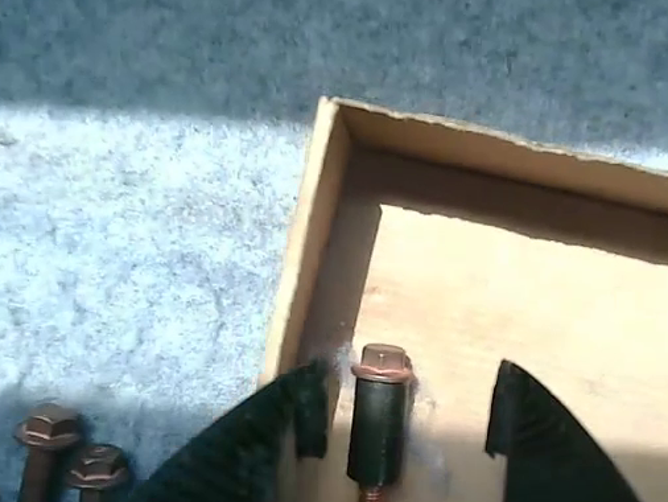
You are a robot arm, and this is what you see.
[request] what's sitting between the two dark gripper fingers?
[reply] a bolt with a black sleeve
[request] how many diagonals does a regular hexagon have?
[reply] A regular hexagon has nine diagonals.
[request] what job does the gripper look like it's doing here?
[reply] sorting or picking up hardware
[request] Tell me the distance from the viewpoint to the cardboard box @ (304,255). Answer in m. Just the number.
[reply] 0.164
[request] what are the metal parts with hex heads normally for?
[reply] fastening parts together
